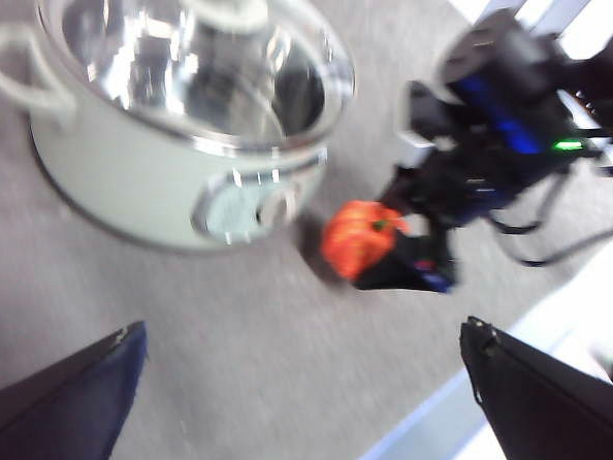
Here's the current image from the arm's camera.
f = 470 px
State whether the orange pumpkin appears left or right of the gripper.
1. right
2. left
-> 1. right
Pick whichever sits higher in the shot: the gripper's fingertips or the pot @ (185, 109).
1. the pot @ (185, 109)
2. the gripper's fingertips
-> 1. the pot @ (185, 109)
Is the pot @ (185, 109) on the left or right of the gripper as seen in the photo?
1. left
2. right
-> 1. left
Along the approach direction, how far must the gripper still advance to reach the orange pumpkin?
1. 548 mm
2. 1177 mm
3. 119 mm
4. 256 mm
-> 4. 256 mm
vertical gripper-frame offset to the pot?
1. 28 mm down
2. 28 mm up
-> 2. 28 mm up
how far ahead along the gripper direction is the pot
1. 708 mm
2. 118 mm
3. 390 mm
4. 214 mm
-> 3. 390 mm
